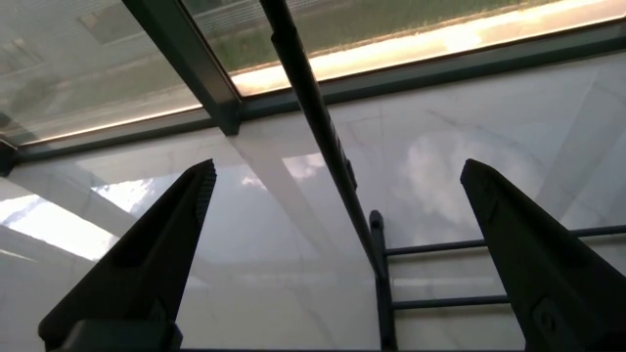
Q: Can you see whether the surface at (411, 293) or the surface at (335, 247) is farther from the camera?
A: That would be the surface at (335, 247).
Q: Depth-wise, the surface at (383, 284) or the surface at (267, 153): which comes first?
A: The nearer one is the surface at (383, 284).
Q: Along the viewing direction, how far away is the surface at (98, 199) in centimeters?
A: About 98 cm from the camera.
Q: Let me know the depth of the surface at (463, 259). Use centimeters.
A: The depth is 52 cm.
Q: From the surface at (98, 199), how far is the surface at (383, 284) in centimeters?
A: The distance is about 90 cm.
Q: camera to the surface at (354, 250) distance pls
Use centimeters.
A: Maybe 59 cm.
